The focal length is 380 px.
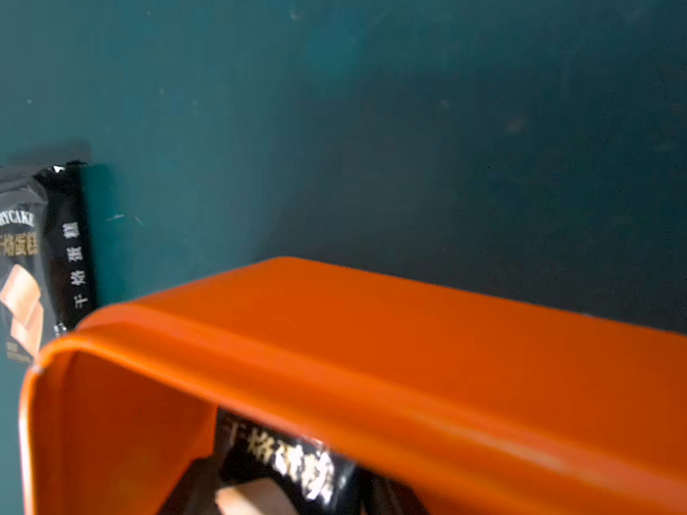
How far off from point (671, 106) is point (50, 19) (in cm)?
18.0

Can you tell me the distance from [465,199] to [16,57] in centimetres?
17.4

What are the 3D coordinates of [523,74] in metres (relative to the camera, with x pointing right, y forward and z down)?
(0.035, 0.085, -0.034)

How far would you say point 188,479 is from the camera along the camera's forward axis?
0.222 ft

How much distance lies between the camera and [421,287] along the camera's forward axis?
3.67 inches

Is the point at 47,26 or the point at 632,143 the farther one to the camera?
the point at 47,26

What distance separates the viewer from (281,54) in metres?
0.101

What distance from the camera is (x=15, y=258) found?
117 millimetres

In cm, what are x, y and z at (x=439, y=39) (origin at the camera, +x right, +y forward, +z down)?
(2.0, 8.9, -4.4)

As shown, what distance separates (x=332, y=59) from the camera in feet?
0.318

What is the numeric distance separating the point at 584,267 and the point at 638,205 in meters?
0.013

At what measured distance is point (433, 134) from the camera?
0.091 m

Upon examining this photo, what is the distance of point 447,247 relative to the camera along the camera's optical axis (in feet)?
0.304

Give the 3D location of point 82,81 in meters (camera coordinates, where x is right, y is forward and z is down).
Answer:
(-0.093, 0.123, -0.059)

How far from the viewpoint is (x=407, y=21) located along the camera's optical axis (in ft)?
0.298

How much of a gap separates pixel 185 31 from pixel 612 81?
0.343ft

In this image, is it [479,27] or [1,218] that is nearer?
[479,27]

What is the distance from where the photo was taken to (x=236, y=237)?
0.110 m

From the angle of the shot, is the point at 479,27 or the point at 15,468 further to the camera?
the point at 15,468

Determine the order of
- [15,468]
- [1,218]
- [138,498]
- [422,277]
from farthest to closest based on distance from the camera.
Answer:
[15,468] > [1,218] > [422,277] > [138,498]

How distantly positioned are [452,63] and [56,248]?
12.6 centimetres

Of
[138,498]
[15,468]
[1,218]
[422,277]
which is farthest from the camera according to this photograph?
[15,468]
